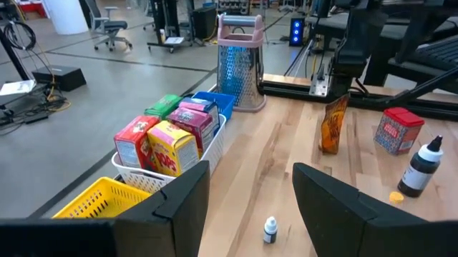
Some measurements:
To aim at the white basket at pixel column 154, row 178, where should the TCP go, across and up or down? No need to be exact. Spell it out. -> left: five inches, then down: five inches
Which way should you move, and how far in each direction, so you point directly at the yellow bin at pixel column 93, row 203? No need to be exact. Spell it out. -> left: nine inches, then down: seven inches
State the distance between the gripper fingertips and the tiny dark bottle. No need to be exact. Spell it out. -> ten inches
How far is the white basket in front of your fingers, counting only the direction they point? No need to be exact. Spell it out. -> eight inches
